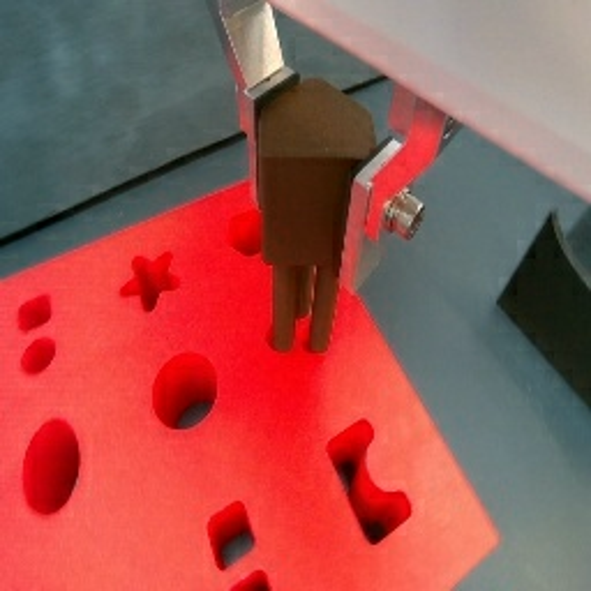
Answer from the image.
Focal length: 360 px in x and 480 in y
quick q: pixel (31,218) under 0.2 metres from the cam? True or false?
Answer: false
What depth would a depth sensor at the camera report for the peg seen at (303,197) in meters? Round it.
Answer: It's roughly 0.13 metres from the lens.
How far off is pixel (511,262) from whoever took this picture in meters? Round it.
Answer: I'd estimate 0.31 metres.
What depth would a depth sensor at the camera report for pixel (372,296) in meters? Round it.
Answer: Estimated at 0.29 metres.
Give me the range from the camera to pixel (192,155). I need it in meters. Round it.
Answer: 0.37 metres or so.
